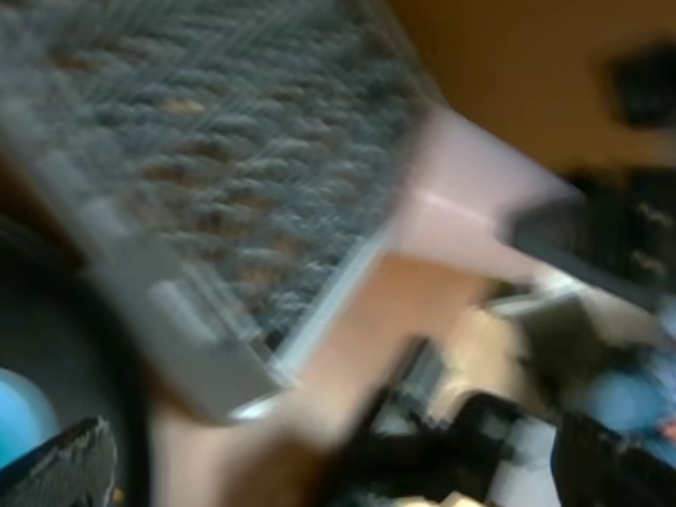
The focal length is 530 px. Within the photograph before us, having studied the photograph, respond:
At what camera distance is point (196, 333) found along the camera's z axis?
379 mm

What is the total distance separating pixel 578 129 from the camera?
2.618 ft

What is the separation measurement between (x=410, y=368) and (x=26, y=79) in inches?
19.00

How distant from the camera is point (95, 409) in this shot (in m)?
0.37

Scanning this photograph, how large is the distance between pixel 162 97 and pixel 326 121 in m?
0.23

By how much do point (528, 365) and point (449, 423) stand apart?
2.59m

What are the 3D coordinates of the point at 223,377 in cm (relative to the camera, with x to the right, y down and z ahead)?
(-8.5, 9.2, 38.9)

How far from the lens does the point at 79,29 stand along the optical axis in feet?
1.47

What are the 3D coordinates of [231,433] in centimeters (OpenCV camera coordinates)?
(-9.0, 15.2, 44.0)

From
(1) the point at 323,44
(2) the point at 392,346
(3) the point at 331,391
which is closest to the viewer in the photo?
(3) the point at 331,391

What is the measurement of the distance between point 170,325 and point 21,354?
96 millimetres

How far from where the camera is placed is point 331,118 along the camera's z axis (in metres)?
0.67

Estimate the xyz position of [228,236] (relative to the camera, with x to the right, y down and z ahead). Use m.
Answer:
(-0.104, -0.016, 0.499)

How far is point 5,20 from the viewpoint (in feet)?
1.34

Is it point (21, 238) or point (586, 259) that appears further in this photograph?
point (21, 238)

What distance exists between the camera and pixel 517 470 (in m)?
0.41

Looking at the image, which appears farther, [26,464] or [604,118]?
[604,118]

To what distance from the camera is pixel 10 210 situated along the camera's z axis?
1.223ft

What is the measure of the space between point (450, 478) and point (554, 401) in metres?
2.58

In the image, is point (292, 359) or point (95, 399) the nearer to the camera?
point (95, 399)

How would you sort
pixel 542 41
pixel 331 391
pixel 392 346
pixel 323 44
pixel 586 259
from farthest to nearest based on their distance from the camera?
pixel 542 41 > pixel 323 44 > pixel 392 346 > pixel 331 391 > pixel 586 259

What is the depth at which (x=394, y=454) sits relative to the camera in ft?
1.60

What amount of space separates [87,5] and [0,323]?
288mm
